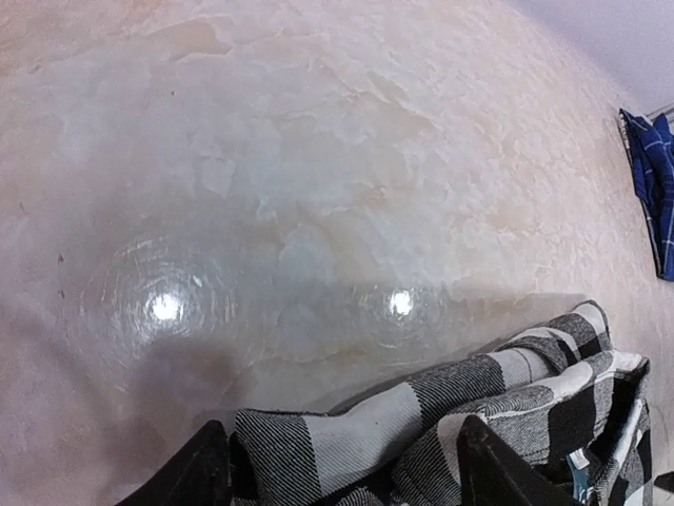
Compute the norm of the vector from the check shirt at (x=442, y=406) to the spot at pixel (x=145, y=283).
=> 0.115 meters
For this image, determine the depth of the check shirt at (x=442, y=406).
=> 0.120 meters
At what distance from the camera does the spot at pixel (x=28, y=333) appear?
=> 0.099 meters
